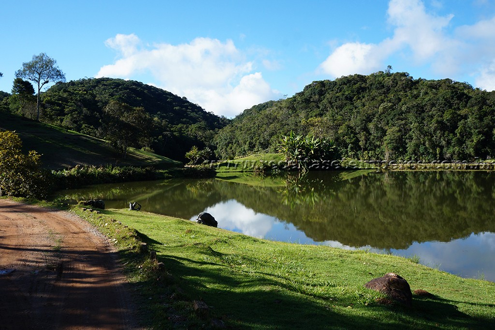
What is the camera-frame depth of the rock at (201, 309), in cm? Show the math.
Edge pixels: (200, 300), (200, 317)
Actual size across the view ≈ 23.1 cm
Size in the image = 317 − 300 = 17 px
Focal length ≈ 320 px
Distance from the camera = focal length × actual size ÷ size in the image = 320 × 23.1 ÷ 17 = 434.8 cm
